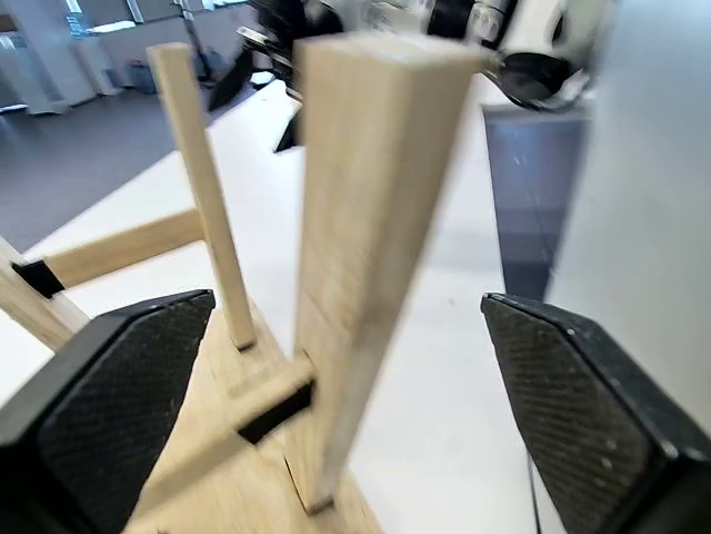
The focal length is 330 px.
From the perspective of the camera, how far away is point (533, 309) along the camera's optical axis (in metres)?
0.078

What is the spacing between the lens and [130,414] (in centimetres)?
6.6

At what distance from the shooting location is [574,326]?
66 mm

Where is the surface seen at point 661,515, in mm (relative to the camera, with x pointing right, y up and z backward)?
(46, -35, -50)

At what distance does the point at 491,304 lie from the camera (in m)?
0.089

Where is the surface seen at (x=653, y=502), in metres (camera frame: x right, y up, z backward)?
(0.045, -0.033, -0.050)

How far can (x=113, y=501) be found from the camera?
0.063 m

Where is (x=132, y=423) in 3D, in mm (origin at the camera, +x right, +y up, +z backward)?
(-44, -27, -67)

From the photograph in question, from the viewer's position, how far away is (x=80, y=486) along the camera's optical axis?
5.6cm

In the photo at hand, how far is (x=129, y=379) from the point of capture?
0.066 m

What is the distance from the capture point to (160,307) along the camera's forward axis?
0.077 metres

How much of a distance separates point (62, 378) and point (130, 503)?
3.0cm

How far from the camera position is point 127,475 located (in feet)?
0.216
